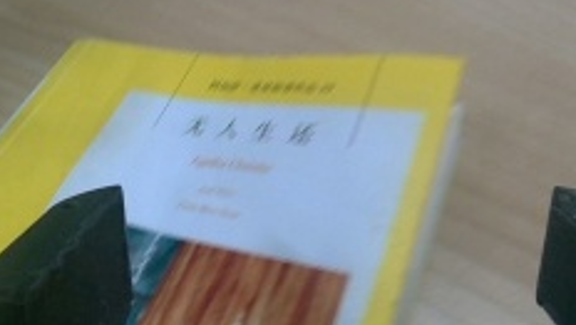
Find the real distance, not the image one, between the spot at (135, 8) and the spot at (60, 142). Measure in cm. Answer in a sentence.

Between the spot at (135, 8) and the spot at (60, 142), the distance is 8.9 cm.

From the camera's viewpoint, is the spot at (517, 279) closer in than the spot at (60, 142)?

Yes

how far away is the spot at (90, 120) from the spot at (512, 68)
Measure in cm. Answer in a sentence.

The estimated distance from the spot at (90, 120) to the spot at (512, 68) is 14.8 cm.

